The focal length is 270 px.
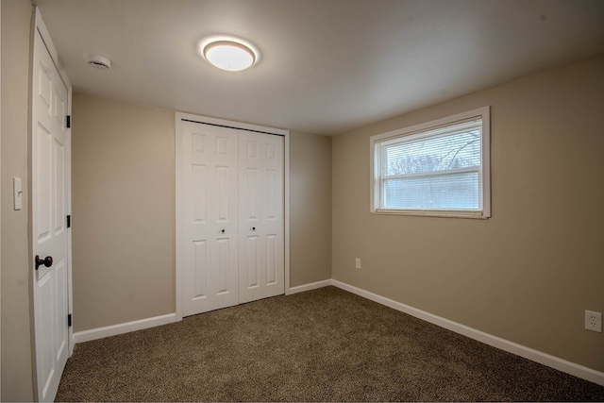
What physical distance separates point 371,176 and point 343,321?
177 cm

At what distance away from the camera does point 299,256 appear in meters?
3.86

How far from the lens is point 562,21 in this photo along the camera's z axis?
1524 mm

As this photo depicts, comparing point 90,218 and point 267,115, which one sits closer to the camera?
point 90,218

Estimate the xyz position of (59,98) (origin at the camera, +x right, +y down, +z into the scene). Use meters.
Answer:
(-1.76, -0.75, 1.98)

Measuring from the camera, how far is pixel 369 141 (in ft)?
11.6

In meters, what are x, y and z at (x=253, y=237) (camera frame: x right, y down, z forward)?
(-0.63, 0.46, 3.50)

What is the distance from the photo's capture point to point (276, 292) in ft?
12.0

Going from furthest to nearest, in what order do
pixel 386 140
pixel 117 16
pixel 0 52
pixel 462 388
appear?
pixel 386 140 → pixel 462 388 → pixel 117 16 → pixel 0 52

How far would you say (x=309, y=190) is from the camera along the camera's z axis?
13.0 feet

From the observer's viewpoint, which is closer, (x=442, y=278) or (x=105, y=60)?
(x=105, y=60)

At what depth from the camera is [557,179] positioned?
2.03 metres

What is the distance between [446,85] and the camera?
7.68 ft

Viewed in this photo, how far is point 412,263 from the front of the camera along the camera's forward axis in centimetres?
303

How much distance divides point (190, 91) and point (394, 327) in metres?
2.98

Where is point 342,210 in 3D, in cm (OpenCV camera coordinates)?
(59, 14, 399)

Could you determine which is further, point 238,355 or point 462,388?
point 238,355

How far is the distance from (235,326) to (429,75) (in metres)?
2.91

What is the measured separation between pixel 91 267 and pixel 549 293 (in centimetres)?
385

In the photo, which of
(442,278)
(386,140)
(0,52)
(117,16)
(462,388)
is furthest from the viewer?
(386,140)

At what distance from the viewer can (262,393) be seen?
5.90 feet

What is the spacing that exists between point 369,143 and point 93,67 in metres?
2.86

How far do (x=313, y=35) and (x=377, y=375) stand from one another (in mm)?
2345
